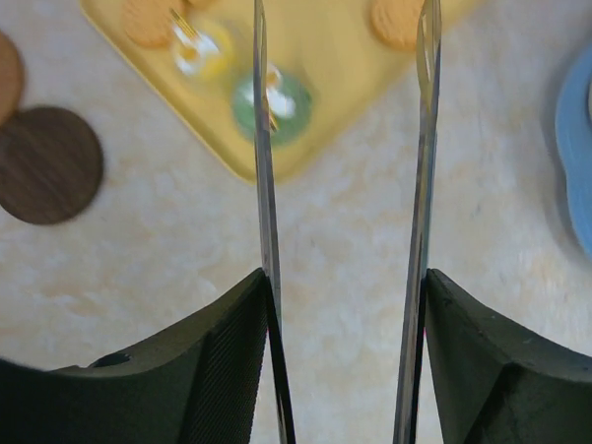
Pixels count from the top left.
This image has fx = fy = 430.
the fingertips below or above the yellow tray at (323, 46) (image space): below
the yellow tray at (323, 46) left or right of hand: left
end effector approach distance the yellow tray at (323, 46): 216 millimeters
